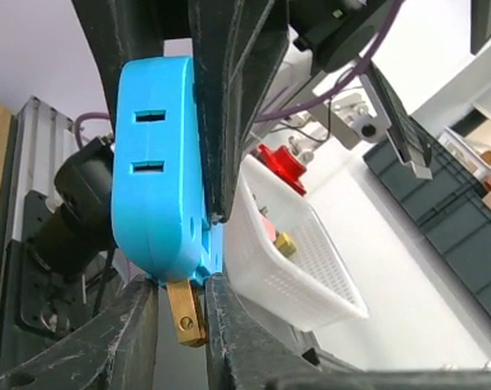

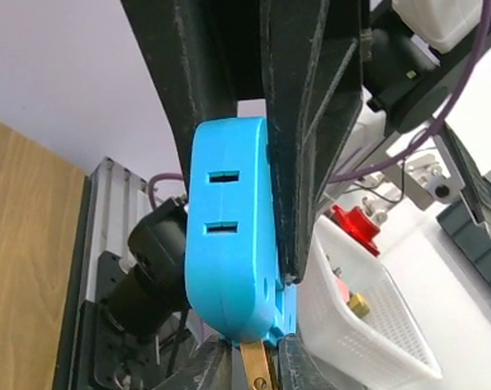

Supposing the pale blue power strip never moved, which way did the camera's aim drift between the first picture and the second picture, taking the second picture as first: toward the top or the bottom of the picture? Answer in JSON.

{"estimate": "the bottom"}

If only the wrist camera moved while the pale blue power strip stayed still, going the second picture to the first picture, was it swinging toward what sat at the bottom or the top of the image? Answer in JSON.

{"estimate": "the bottom"}

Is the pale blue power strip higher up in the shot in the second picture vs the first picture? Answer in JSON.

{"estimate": "no"}

